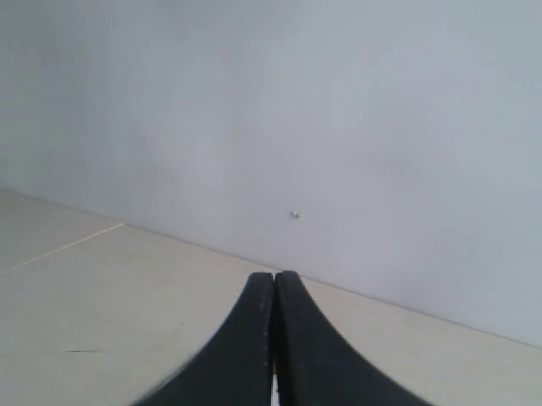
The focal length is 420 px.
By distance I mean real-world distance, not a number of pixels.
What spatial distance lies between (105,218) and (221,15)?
621 mm

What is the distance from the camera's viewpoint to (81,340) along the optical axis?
2.032ft

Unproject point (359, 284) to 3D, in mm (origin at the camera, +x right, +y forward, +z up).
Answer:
(155, 721, -169)

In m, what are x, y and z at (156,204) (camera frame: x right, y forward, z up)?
(-0.255, 0.939, -0.039)

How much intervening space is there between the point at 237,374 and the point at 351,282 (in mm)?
690

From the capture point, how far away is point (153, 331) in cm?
63.4

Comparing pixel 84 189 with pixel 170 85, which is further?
pixel 84 189

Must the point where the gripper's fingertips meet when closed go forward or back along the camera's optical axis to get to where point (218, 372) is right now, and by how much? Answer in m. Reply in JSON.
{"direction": "back", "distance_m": 0.050}

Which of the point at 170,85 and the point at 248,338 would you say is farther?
the point at 170,85

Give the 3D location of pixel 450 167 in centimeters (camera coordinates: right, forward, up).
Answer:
(25.0, 57.8, 2.6)

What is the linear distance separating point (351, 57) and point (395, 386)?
0.582 meters

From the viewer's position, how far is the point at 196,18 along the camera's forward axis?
2.351 ft

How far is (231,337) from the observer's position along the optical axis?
0.082 m

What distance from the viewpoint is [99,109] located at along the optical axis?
930mm

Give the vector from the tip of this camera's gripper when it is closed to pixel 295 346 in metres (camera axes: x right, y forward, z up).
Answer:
(0.003, -0.041, 0.004)

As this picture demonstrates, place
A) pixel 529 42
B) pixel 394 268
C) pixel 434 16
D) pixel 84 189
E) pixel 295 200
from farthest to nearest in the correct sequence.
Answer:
pixel 84 189 → pixel 295 200 → pixel 394 268 → pixel 434 16 → pixel 529 42

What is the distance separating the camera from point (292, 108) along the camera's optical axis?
67.6 cm

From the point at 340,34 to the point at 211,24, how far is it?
0.764ft

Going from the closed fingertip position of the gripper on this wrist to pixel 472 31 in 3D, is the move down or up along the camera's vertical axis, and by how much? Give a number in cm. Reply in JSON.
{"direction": "up", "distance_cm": 22.2}

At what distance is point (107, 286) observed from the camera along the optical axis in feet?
2.490

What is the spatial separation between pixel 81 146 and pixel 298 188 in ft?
1.934

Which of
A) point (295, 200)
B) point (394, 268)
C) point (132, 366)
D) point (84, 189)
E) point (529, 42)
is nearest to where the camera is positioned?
point (529, 42)

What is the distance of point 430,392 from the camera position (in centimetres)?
51.5

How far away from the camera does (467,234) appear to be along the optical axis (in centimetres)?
59.7

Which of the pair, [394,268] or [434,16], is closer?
[434,16]

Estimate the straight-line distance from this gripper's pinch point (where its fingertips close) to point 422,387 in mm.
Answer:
493

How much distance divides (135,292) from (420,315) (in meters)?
0.480
